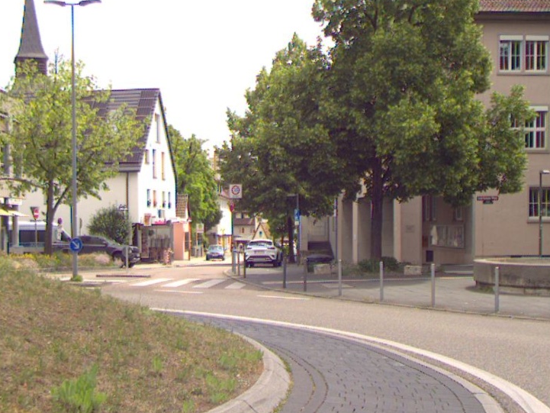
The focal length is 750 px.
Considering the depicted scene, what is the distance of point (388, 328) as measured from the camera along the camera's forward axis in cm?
1226

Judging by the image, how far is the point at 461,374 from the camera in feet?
26.9

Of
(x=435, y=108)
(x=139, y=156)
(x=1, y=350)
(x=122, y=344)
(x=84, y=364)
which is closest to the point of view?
(x=84, y=364)

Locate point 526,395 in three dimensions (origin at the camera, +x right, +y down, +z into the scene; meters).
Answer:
(2.40, 1.75, 7.31)

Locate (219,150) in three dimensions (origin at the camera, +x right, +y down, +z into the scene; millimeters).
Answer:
(-3883, -3667, 51093)

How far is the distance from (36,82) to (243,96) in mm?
19909

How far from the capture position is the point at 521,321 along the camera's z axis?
1398cm

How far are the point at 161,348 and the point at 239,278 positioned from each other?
56.6 feet

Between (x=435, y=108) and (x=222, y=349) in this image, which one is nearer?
(x=222, y=349)

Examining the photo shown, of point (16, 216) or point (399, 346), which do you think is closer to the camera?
point (399, 346)

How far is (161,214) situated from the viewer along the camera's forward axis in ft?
175

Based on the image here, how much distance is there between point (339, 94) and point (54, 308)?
21413 mm

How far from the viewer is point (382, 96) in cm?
2672

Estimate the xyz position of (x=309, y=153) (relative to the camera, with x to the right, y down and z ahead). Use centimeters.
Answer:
(119, -181, 2748)

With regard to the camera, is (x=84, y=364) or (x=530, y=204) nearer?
(x=84, y=364)

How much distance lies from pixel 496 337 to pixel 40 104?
25734mm

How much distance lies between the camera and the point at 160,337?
24.6 feet

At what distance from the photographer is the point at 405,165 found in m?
26.1

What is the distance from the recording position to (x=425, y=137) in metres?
25.7

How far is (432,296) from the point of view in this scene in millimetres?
18157

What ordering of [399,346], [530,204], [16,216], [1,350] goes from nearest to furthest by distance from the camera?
[1,350] < [399,346] < [530,204] < [16,216]

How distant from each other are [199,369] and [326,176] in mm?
21385

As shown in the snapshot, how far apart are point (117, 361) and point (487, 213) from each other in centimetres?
3310
